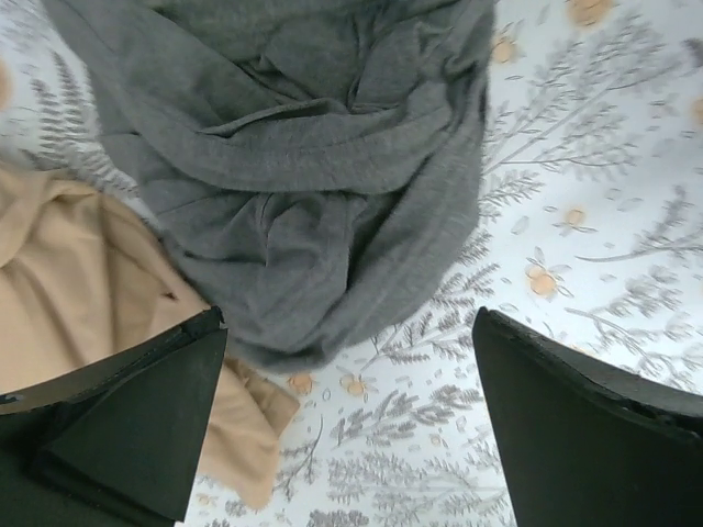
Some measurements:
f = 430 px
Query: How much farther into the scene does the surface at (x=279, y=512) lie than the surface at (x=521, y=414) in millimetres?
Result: About 231 mm
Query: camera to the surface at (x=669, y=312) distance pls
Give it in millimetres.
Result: About 249 mm
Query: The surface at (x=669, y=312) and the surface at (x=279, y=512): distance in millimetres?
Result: About 308 mm
